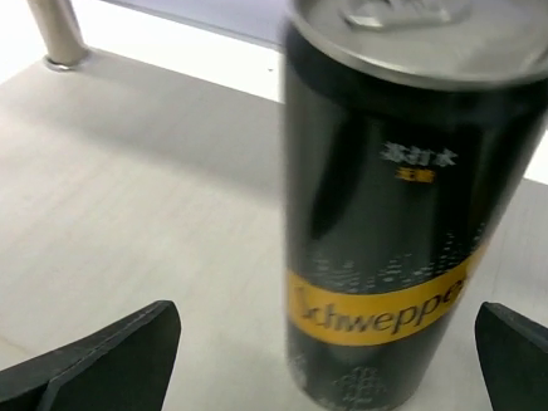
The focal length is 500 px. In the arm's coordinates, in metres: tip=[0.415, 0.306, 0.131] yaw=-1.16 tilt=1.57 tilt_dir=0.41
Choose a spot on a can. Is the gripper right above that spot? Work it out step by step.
Can: at (427, 57)
Spot straight below the gripper: (324, 312)
Error right in the image: about 0.013 m
Error up in the image: about -0.002 m
Image right, in the arm's axes = (cos(yaw), sin(yaw)) = (cos(-1.16), sin(-1.16)) = (0.399, -0.917)
Image up, in the arm's axes = (-sin(yaw), cos(yaw)) = (0.917, 0.399)
Move = error right * image right + error up * image up = 0.013 * (0.399, -0.917) + (-0.002) * (0.917, 0.399) = (0.003, -0.013) m
Goal = tip + move = (0.415, 0.306) + (0.003, -0.013) = (0.418, 0.293) m
Length of the move = sqrt(0.003^2 + (-0.013)^2) = 0.013 m
Lined up (within 0.02 m)? 0.013 < 0.02, so yes
